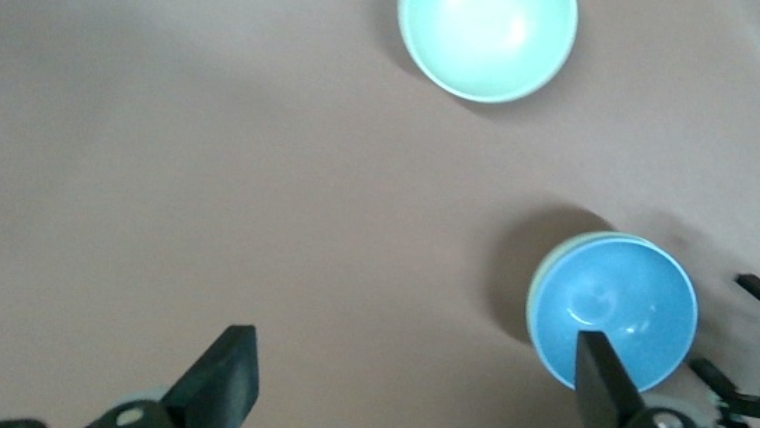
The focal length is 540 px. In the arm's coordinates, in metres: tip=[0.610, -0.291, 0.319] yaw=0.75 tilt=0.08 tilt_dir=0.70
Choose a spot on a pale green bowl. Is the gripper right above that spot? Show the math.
Pale green bowl: at (485, 2)
Going straight down, the gripper lands at: (412, 192)
Offset right in the image ≈ 0.066 m
Offset up in the image ≈ 0.162 m
Image right, in the arm's axes = (cos(yaw), sin(yaw)) = (cos(0.75), sin(0.75)) = (0.732, 0.682)
Image up, in the arm's axes = (-sin(yaw), cos(yaw)) = (-0.682, 0.732)
Move = offset right × image right + offset up × image up = 0.066 × (0.732, 0.682) + 0.162 × (-0.682, 0.732) = (-0.062, 0.164) m
Target = tip + move = (0.610, -0.291) + (-0.062, 0.164) = (0.548, -0.127) m
Distance to move = √((-0.062)² + 0.164²) = 0.175 m
Lined up (within 0.02 m)? 0.175 ≥ 0.02, so no
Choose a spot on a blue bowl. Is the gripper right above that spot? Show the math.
Blue bowl: at (609, 281)
Going straight down, the gripper lands at: (412, 192)
Offset right in the image ≈ 0.174 m
Offset up in the image ≈ -0.085 m
Image right, in the arm's axes = (cos(yaw), sin(yaw)) = (cos(0.75), sin(0.75)) = (0.732, 0.682)
Image up, in the arm's axes = (-sin(yaw), cos(yaw)) = (-0.682, 0.732)
Move = offset right × image right + offset up × image up = 0.174 × (0.732, 0.682) + (-0.085) × (-0.682, 0.732) = (0.185, 0.056) m
Target = tip + move = (0.610, -0.291) + (0.185, 0.056) = (0.795, -0.235) m
Distance to move = √(0.185² + 0.056²) = 0.193 m
Lined up (within 0.02 m)? 0.193 ≥ 0.02, so no
